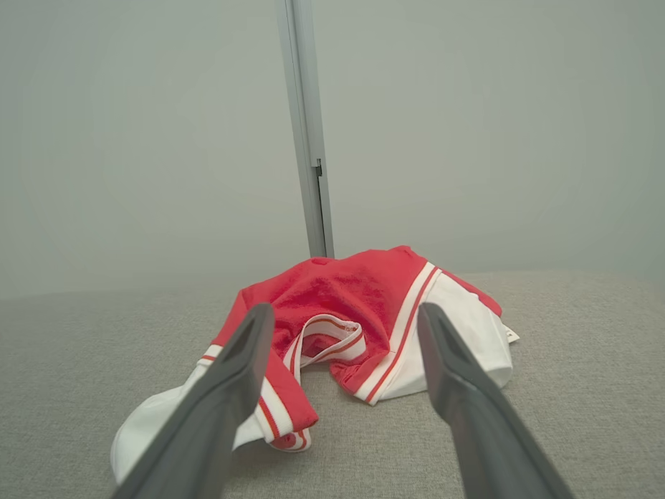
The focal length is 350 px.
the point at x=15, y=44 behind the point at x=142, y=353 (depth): 409mm.
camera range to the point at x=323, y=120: 714mm.
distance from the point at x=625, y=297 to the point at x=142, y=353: 524mm.
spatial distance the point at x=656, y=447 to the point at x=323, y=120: 672mm.
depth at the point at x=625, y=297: 386mm.
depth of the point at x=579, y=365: 274mm.
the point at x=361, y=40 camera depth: 660mm.
